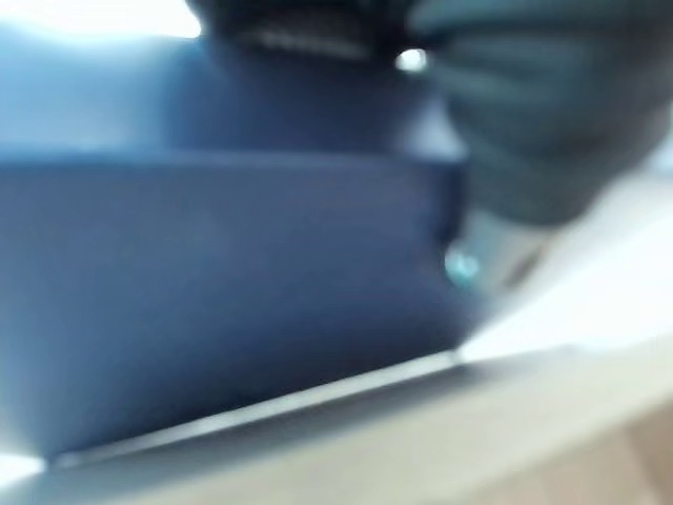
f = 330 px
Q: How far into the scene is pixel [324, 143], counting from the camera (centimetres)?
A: 7.9
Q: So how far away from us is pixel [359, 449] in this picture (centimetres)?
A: 12.4
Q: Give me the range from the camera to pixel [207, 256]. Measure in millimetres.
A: 98
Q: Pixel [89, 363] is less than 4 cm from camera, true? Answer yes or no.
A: no
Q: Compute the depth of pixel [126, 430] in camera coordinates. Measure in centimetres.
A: 15.1
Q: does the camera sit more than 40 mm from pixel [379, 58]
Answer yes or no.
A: yes
